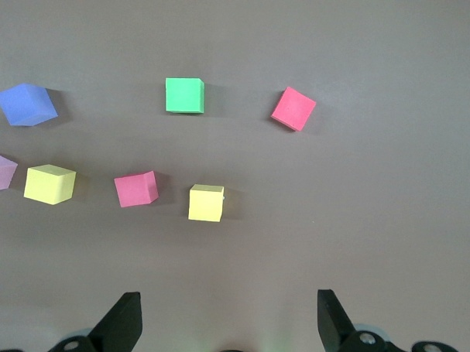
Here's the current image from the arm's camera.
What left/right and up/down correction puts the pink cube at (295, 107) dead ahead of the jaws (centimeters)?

right 9.9 centimeters; up 15.9 centimeters

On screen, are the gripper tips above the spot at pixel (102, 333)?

yes

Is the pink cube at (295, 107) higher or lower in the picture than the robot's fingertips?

higher

